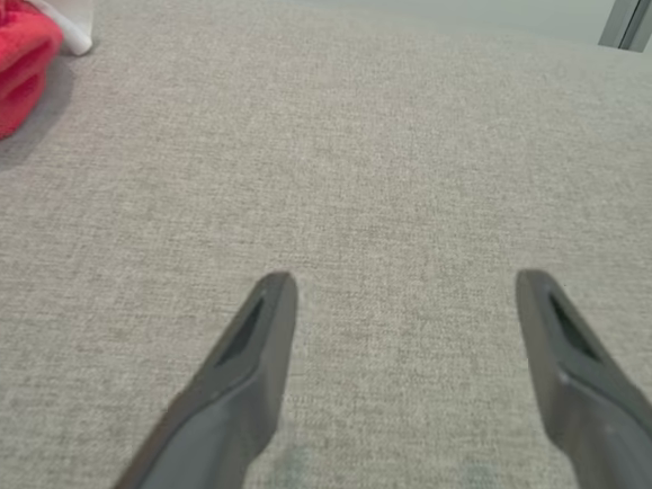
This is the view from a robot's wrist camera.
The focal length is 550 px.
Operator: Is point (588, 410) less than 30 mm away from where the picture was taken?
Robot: no
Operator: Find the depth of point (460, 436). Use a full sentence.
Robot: From the viewpoint of this photo, point (460, 436) is 148 mm away.
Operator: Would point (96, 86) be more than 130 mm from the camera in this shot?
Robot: yes
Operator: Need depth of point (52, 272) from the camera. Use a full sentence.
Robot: The camera depth at point (52, 272) is 181 mm.
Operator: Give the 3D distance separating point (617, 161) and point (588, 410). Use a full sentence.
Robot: In the real scene, point (617, 161) and point (588, 410) are separated by 203 mm, point to point.
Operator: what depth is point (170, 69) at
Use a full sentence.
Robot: The image puts point (170, 69) at a depth of 272 mm.
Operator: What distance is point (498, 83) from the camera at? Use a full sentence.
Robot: The camera depth at point (498, 83) is 286 mm.
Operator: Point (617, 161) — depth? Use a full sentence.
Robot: Measured from the camera, point (617, 161) is 238 mm away.
